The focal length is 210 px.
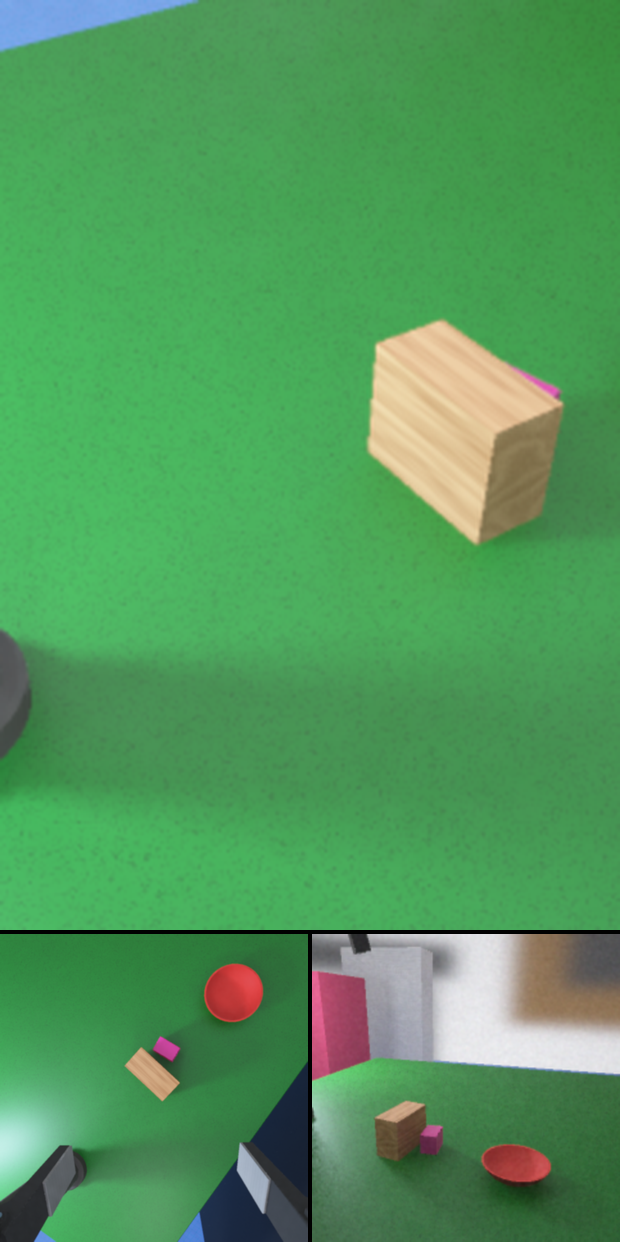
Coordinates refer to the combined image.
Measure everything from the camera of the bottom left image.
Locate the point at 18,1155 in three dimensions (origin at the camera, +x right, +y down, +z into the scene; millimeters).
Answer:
(-331, 165, 506)

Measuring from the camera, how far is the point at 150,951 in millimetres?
445

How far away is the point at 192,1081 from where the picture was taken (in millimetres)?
452

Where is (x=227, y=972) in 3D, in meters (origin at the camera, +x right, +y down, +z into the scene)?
(0.148, -0.232, 0.414)

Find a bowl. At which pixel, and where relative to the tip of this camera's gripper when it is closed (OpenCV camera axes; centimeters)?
[233, 993], offset (16.3, -23.9, 30.4)

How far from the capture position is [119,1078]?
46.8 cm

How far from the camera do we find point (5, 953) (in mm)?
481

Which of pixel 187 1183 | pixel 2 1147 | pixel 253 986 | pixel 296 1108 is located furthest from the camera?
pixel 296 1108

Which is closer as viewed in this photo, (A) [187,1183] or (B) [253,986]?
(B) [253,986]

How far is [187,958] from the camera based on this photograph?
0.438 meters

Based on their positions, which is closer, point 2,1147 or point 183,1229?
point 183,1229

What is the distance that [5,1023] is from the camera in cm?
49.0

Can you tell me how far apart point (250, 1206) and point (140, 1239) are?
45.0cm

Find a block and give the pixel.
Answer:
[152, 1074]

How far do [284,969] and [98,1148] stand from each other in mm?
555

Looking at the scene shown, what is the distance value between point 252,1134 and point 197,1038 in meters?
0.237

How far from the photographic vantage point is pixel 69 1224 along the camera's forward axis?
1.648 feet

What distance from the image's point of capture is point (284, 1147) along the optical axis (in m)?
0.754

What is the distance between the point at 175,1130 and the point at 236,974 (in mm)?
347
